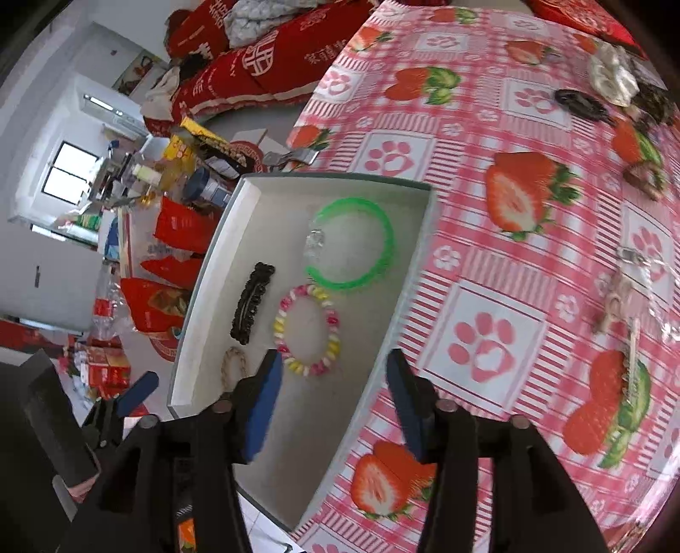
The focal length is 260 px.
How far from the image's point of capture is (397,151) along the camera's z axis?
21.0 centimetres

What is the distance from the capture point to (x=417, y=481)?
5.74 inches

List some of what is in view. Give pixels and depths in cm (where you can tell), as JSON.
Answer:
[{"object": "pink strawberry cloth", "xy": [510, 255], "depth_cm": 14.9}, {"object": "green bangle", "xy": [353, 243]}, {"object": "bead bracelet", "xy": [307, 329]}]

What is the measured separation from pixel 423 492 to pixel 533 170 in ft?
0.851

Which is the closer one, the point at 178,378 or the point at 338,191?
the point at 338,191

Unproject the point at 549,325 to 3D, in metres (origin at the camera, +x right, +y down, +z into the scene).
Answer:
(0.141, 0.023, 0.126)

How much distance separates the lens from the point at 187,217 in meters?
0.510

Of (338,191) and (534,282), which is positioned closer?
(534,282)

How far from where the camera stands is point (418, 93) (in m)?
0.210

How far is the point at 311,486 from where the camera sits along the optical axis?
0.177m

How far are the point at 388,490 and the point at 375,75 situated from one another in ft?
1.438

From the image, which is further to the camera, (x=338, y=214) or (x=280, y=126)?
(x=280, y=126)

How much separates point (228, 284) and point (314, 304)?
0.397ft

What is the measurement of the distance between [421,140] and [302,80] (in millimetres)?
1098

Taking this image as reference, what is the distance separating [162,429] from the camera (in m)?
0.065

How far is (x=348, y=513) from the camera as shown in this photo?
6.40 inches

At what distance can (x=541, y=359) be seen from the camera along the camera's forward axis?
0.125m

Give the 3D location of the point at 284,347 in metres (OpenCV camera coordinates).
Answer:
(-0.041, 0.048, 0.215)
